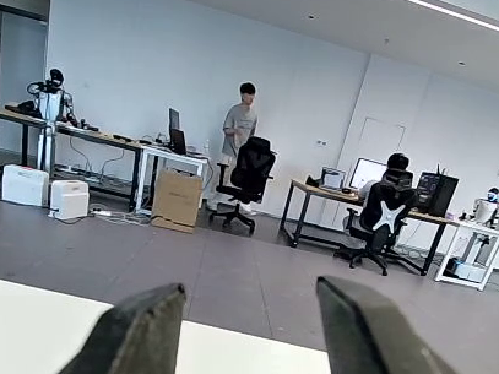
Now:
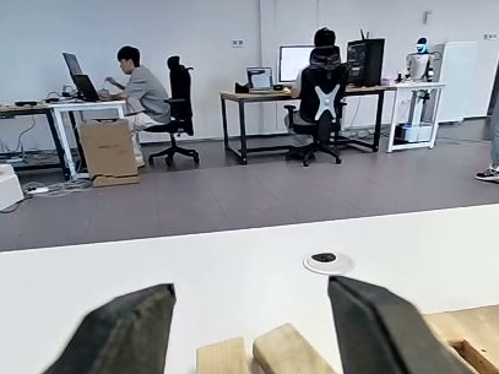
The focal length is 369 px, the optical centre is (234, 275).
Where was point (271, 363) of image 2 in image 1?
out of view
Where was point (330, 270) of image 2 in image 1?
out of view
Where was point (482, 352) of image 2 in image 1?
out of view
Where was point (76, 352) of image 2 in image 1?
on the gripper
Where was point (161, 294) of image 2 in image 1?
on the gripper
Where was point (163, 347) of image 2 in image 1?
on the gripper
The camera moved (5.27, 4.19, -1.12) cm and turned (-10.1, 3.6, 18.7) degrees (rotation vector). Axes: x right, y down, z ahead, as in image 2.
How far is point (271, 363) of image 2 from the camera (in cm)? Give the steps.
Same point in image 1: out of view, so can't triangulate
Depth: about 25.5 cm
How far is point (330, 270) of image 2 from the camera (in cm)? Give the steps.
Same point in image 1: out of view, so can't triangulate
Depth: about 42.9 cm
